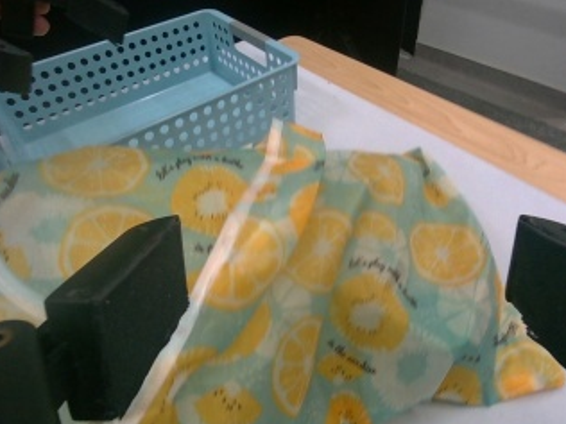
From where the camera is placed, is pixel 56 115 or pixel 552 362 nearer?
pixel 552 362

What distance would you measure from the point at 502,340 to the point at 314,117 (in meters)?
0.316

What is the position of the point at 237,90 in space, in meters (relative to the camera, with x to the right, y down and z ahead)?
(-0.043, -0.117, 0.379)

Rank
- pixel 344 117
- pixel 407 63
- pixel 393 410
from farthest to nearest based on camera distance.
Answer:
pixel 407 63
pixel 344 117
pixel 393 410

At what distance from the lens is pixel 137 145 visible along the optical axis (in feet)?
1.161

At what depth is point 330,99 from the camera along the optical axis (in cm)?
49.7

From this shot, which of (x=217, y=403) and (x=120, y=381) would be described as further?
(x=217, y=403)

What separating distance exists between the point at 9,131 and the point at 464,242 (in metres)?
0.486

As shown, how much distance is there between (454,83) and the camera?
65.72 inches

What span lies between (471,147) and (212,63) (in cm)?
37.1

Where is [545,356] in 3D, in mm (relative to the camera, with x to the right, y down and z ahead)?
(175, 97, 246)

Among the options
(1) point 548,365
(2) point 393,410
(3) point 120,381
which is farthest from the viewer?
(1) point 548,365

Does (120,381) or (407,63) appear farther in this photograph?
(407,63)

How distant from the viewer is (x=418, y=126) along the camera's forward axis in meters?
0.473

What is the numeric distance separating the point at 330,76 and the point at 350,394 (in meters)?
0.471

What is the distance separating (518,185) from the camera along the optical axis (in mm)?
359

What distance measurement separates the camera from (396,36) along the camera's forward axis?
1.287 m

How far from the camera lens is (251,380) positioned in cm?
18.2

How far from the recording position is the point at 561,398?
0.234 m

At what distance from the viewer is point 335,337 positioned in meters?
0.228

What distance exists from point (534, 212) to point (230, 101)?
303 mm

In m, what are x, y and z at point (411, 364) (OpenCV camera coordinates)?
(0.071, 0.085, 0.211)

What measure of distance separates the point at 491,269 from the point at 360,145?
215 millimetres
